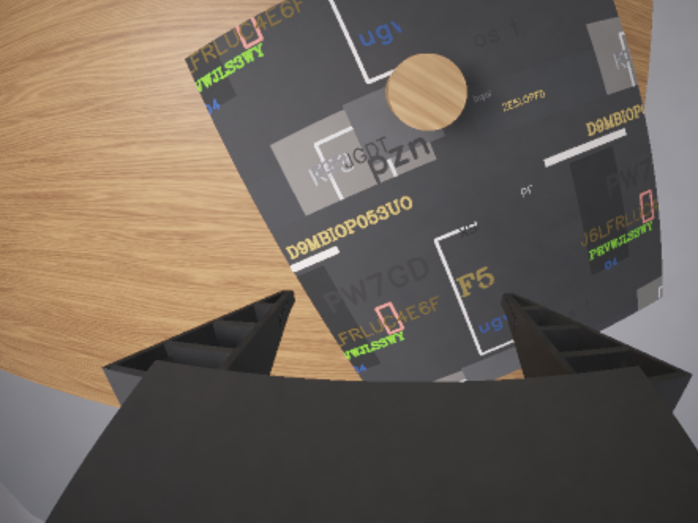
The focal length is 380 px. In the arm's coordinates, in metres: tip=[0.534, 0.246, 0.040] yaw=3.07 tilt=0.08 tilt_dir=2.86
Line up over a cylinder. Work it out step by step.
Cylinder: at (427, 92)
Spot straight below the gripper: (384, 200)
Offset right in the image ≈ 0.021 m
Offset up in the image ≈ 0.071 m
Image right, in the arm's axes = (cos(yaw), sin(yaw)) = (cos(3.07), sin(3.07)) = (-0.997, 0.072)
Image up, in the arm's axes = (-sin(yaw), cos(yaw)) = (-0.072, -0.997)
Move = offset right × image right + offset up × image up = 0.021 × (-0.997, 0.072) + 0.071 × (-0.072, -0.997) = (-0.026, -0.069) m
New position = tip + move = (0.534, 0.246) + (-0.026, -0.069) = (0.508, 0.177) m
Length of the move = √((-0.026)² + (-0.069)²) = 0.074 m
Lined up before the move (within 0.02 m)? 0.074 ≥ 0.02, so no
